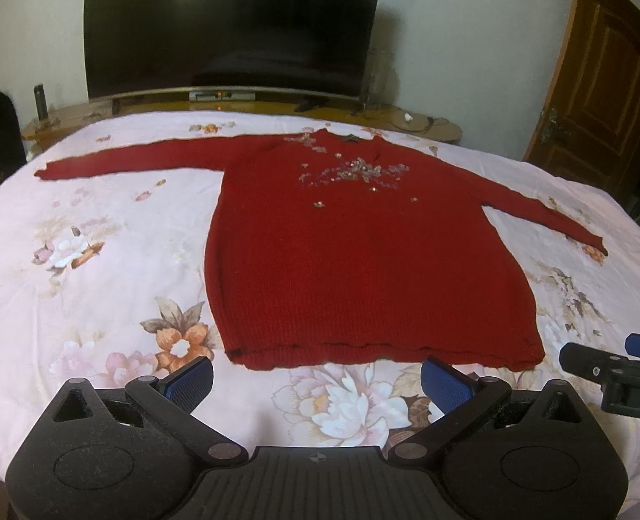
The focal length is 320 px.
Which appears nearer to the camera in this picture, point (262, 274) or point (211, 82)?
point (262, 274)

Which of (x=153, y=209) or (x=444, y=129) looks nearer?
(x=153, y=209)

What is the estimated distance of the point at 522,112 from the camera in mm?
1219

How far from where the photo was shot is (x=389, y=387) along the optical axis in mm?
236

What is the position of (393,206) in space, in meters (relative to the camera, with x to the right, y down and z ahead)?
(0.104, -0.077, 0.439)

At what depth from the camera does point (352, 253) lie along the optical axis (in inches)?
13.59

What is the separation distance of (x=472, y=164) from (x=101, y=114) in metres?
1.348

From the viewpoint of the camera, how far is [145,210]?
378 mm

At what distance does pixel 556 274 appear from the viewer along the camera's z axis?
1.239 feet

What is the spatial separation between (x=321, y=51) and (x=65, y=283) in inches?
42.31

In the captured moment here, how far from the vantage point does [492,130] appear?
131.7 cm

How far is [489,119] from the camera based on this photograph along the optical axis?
4.216ft

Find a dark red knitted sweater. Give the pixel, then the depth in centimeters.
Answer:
(360,262), 33.5 centimeters

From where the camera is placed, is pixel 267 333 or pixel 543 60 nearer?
pixel 267 333

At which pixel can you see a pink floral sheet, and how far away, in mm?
[85, 245], 313 mm

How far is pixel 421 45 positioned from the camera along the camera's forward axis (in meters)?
1.104

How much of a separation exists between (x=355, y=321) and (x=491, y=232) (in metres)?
0.278

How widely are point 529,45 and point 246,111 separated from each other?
4.401 ft

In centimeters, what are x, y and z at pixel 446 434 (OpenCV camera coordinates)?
(3.1, 4.2, 6.3)
